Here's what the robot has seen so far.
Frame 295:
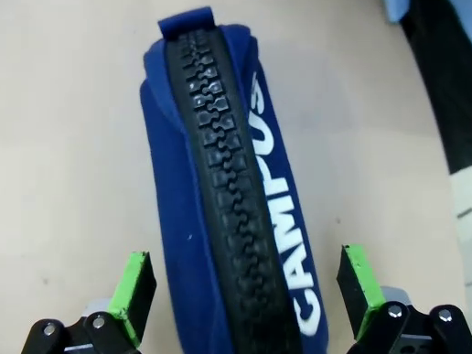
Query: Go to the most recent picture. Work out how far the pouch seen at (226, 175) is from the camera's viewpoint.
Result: 12.2 cm
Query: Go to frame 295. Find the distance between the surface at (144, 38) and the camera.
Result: 22.7 cm
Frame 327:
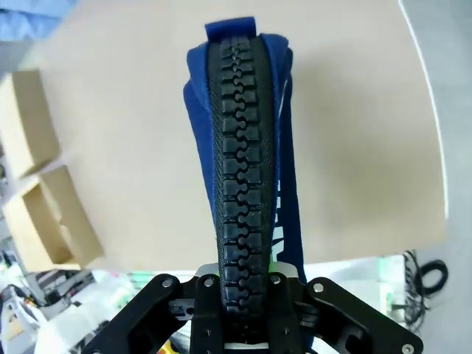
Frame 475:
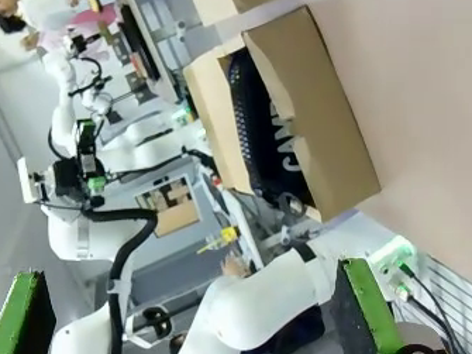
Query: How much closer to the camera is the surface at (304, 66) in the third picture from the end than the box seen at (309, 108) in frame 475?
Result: 34.7 cm
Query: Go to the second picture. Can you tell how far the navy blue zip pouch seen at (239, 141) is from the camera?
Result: 8.6 cm
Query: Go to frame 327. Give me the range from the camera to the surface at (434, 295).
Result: 116.5 cm
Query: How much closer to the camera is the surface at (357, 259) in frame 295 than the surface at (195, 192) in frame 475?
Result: 325.7 cm
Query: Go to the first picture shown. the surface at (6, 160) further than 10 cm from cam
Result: yes
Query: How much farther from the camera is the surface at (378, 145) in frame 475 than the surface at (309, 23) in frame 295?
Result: 34.6 cm
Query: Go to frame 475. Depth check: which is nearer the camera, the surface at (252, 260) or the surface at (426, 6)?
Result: the surface at (426, 6)
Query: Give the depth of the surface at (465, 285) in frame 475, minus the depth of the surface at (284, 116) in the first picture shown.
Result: 55.5 cm
